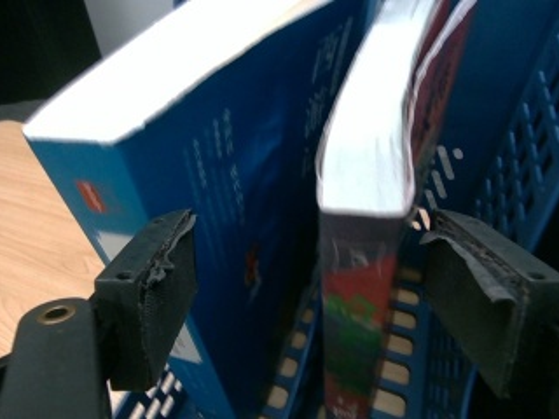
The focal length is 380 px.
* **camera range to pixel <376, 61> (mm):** 115
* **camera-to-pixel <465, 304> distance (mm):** 79
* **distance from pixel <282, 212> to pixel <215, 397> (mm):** 105
